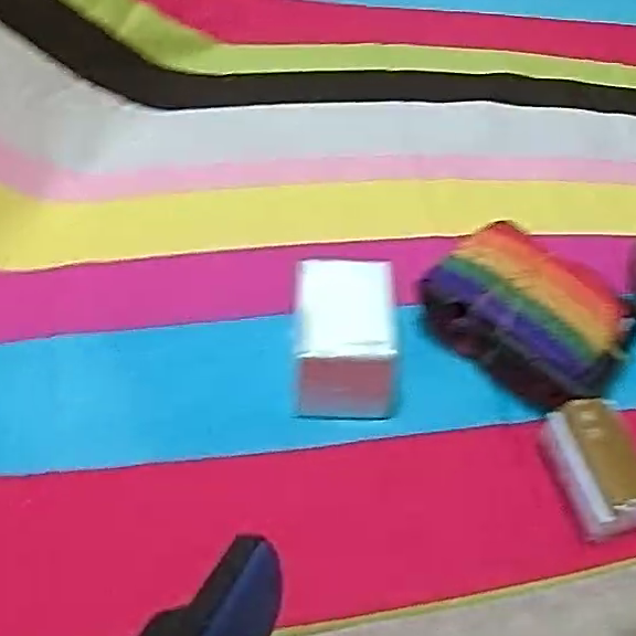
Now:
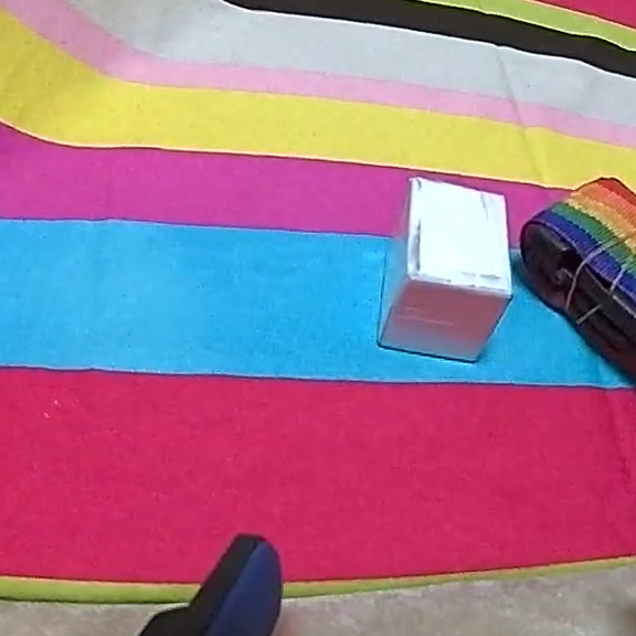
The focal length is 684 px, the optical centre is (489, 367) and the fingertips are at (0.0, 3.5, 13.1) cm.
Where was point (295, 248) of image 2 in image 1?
[219, 336]
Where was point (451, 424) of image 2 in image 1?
[364, 478]
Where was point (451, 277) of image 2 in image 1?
[338, 349]
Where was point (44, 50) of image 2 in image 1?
out of view
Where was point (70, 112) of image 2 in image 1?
[13, 239]
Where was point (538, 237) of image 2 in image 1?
[429, 294]
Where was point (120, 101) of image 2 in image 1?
[56, 222]
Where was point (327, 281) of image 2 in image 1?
[248, 361]
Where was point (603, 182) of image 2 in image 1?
[494, 226]
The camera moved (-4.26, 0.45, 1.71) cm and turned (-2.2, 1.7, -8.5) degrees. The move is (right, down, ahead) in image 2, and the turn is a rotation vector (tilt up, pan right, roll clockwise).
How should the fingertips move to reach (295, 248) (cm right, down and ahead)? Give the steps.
Match in image 1: (219, 336)
Lens distortion: too large to triangulate
Depth ≈ 23.6 cm
Right of the camera ≈ -6.9 cm
Down from the camera ≈ -4.3 cm
Offset = (right, down, depth) - fingertips = (-6.9, -4.3, 23.6) - (0.0, 3.5, 13.1) = (-6.9, -7.8, 10.5) cm
Between the fingers? no
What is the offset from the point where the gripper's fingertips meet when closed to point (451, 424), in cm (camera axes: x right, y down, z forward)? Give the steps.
Match in image 1: (364, 478)
Lens distortion: small
Without the rotation = (364, 478) rotated by (2.2, -1.7, 8.5) degrees = (330, 431)
Disparity in x = 330 - 451 = -121 px
Pixels from centre = 330 - 489 = -159 px
Depth = (focal length × move right - pixels from centre × move ahead) / disparity = (684 × (-4.26) - (-159) × 1.71) / (-121) = (-2913.84 - (-271.89)) / (-121) = -2641.95 / (-121) = 21.8 cm
Right of the camera = (x - centre x) × depth / focal length = (451 - 489) × 21.8 / 684 = -1.2 cm
Down from the camera = (y - centre y) × depth / focal length = (424 - 367) × 21.8 / 684 = 1.8 cm
Offset = (right, down, depth) - fingertips = (-1.2, 1.8, 21.8) - (0.0, 3.5, 13.1) = (-1.2, -1.7, 8.7) cm
Between the fingers? no
